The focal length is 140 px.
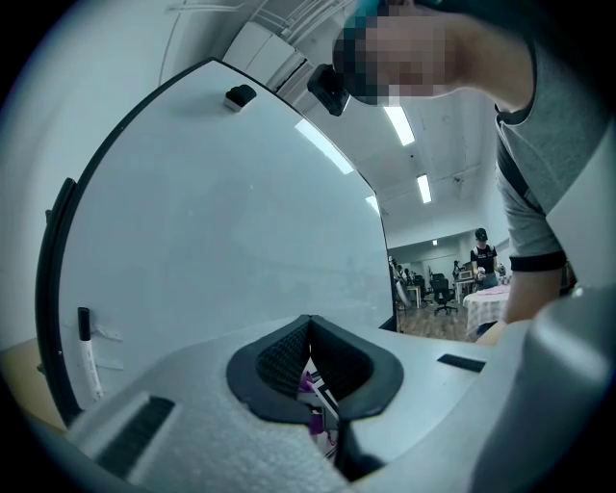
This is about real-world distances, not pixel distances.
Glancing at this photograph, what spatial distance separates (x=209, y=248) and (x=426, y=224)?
5.289 m

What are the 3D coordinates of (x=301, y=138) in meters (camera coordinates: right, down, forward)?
(-0.024, -0.375, 0.452)

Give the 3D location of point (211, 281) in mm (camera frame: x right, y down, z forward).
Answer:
(-146, 58, 191)

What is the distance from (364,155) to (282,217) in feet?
10.225

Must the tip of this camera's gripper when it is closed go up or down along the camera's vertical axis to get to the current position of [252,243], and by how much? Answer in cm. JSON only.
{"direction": "up", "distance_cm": 5.3}

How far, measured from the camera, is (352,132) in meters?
2.125

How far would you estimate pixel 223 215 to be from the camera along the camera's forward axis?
0.739ft

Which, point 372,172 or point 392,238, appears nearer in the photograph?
point 372,172

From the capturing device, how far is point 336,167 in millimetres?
602

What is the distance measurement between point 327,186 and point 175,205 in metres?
0.454

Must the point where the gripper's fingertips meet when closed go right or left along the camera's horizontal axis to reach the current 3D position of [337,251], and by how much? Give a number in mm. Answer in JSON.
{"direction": "right", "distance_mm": 84}

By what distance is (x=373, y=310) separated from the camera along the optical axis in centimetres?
57.8

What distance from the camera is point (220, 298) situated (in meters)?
0.195

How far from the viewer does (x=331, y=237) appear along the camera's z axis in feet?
1.477

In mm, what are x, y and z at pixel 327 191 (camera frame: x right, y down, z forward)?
(68, -184, 496)

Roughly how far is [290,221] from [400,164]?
3.557 meters

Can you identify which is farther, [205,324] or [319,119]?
[319,119]

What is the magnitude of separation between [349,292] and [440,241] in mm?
5183

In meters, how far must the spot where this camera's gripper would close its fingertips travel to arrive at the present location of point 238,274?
0.170

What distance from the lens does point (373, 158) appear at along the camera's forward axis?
2.652 meters

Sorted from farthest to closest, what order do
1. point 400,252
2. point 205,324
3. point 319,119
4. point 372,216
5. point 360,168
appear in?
1. point 400,252
2. point 360,168
3. point 319,119
4. point 372,216
5. point 205,324

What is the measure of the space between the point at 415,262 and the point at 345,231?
518.8 cm

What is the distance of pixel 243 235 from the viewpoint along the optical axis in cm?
24.5

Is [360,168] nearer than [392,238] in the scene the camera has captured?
Yes

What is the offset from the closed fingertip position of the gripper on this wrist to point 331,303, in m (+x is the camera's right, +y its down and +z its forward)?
(0.056, 0.117, 0.275)

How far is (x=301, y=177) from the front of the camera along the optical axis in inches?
15.85

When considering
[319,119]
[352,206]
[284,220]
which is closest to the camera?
[284,220]
